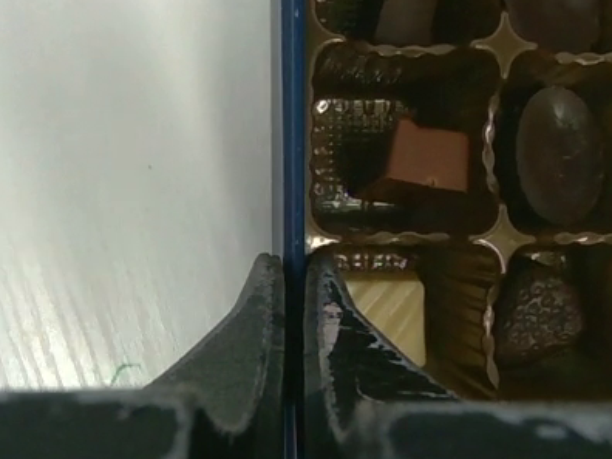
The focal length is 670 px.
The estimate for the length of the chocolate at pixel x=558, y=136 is 3.4 cm.
